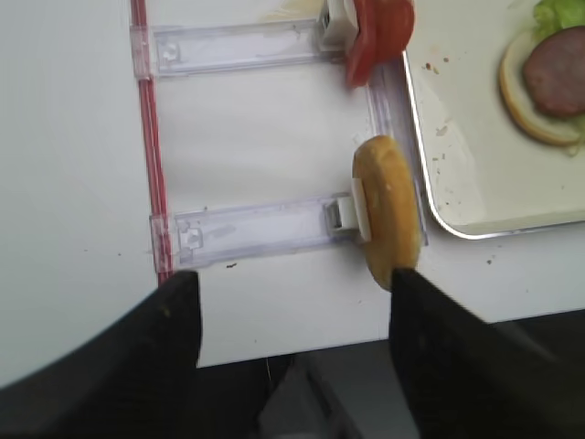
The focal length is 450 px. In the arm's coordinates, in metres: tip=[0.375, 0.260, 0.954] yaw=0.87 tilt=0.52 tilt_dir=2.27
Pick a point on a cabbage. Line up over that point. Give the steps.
Cabbage: at (555, 16)
Going straight down, the gripper lands at: (266, 277)
Error right in the image ≈ 0.208 m
Error up in the image ≈ 0.185 m
Image right, in the arm's axes = (cos(yaw), sin(yaw)) = (cos(0.87), sin(0.87)) = (0.645, 0.764)
Image up, in the arm's axes = (-sin(yaw), cos(yaw)) = (-0.764, 0.645)
Move = error right · image right + error up · image up = 0.208 · (0.645, 0.764) + 0.185 · (-0.764, 0.645) = (-0.007, 0.278) m
Goal = tip + move = (0.375, 0.260) + (-0.007, 0.278) = (0.368, 0.538) m
Distance to move = √((-0.007)² + 0.278²) = 0.278 m
Already lined up (within 0.02 m)? 0.278 ≥ 0.02, so no
